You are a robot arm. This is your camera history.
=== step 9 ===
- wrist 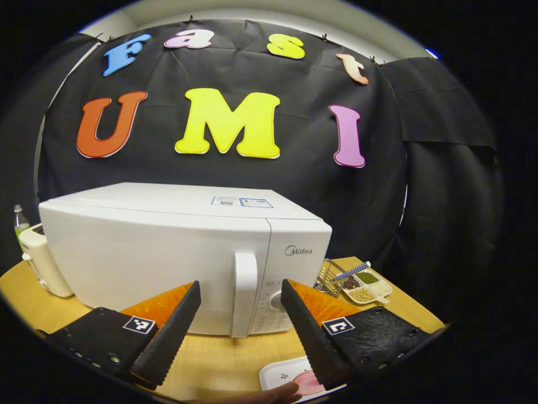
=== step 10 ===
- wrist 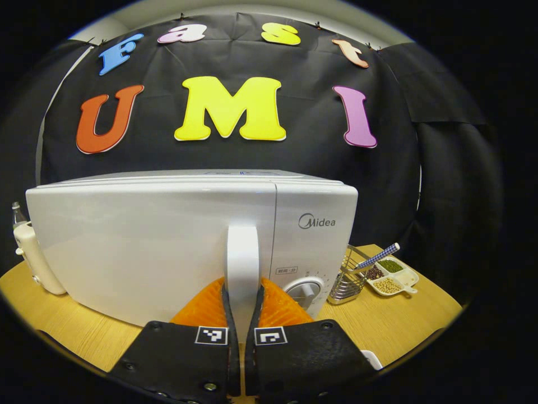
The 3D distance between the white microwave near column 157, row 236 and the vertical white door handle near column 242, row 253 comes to 7 centimetres.
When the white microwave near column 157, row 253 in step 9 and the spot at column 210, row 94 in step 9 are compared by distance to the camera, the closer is the white microwave near column 157, row 253 in step 9.
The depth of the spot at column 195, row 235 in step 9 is 15 centimetres.
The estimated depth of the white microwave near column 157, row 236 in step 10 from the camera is 11 centimetres.
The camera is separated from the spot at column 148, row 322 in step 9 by 6 centimetres.
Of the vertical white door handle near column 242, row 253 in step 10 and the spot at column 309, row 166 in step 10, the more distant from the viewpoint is the spot at column 309, row 166 in step 10.
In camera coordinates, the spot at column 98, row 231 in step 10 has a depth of 10 centimetres.
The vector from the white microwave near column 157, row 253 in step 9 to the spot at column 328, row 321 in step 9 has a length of 16 centimetres.
